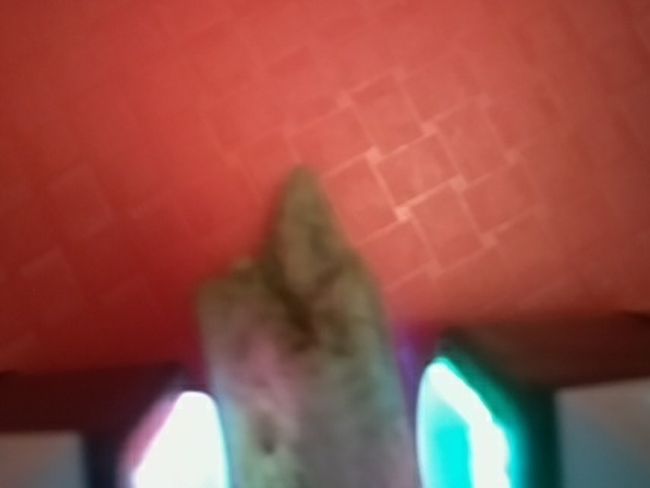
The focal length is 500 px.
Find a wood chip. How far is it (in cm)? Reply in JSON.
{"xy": [306, 382], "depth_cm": 6.1}
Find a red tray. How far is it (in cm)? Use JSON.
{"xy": [491, 46], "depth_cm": 6.1}
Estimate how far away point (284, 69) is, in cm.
6.1
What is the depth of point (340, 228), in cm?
6.2
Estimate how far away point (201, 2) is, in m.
0.061
